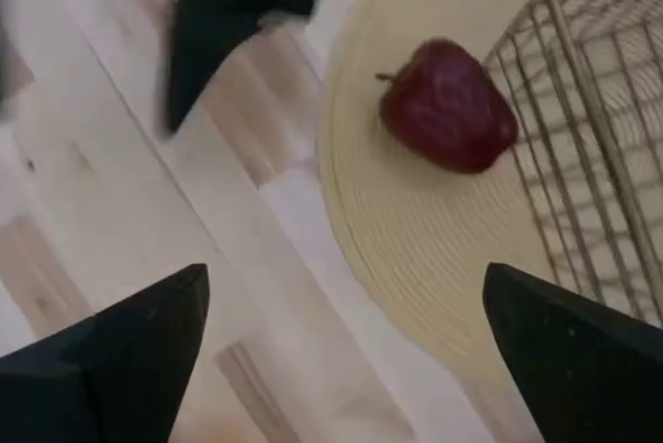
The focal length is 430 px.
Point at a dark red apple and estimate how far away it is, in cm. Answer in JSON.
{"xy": [448, 103], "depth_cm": 25.0}
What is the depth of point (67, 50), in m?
0.29
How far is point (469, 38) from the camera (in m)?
0.31
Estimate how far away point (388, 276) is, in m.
0.30
